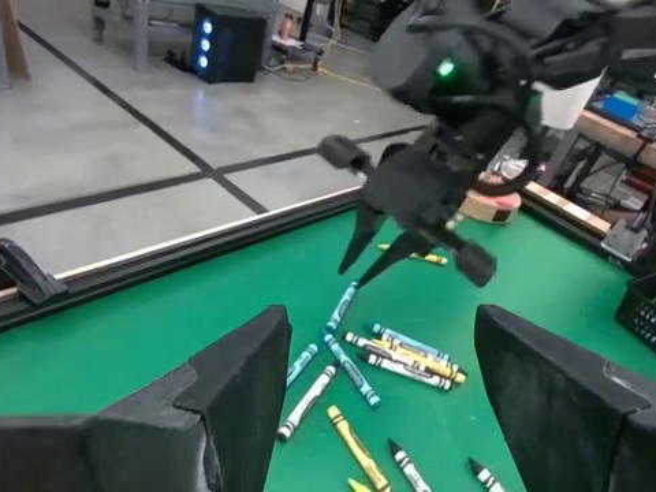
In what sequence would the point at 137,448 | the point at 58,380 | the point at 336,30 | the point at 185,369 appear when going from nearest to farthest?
the point at 137,448
the point at 185,369
the point at 58,380
the point at 336,30

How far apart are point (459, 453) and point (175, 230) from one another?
107.3 cm

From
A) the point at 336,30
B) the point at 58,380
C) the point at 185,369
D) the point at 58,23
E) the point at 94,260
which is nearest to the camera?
the point at 185,369

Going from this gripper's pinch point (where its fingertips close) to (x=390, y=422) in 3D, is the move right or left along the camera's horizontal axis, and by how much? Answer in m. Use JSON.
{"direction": "right", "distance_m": 0.032}

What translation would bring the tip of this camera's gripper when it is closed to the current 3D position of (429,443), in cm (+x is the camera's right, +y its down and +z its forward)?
(6.0, 12.2, 20.5)

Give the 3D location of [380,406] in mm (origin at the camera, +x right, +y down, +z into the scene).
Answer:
(40, 121, 330)

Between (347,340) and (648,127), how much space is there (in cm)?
159.1

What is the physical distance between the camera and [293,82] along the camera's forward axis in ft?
7.908

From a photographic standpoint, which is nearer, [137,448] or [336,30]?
[137,448]

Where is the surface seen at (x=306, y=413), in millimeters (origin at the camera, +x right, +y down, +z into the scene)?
(-15, 117, 308)

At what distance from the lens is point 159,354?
314mm

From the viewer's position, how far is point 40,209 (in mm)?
1148

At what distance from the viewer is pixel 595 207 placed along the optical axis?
81.39 inches

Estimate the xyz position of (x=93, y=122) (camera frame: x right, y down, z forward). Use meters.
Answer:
(-0.810, -0.428, 1.549)

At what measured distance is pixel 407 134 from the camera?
2.248 m

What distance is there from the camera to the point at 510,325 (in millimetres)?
89

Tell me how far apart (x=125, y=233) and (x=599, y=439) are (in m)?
1.255

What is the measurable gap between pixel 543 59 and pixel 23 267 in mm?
390

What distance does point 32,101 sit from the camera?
1.542 metres

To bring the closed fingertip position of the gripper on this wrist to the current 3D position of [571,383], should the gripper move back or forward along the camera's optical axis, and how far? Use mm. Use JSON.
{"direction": "back", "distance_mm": 42}

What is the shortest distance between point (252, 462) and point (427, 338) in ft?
1.145

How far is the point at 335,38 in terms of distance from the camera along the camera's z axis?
8.719 ft

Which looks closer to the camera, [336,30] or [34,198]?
[34,198]

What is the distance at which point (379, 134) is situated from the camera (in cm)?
214.9

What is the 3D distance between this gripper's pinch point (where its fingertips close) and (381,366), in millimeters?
265

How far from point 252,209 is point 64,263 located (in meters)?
0.543

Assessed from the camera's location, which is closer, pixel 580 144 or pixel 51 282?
pixel 51 282
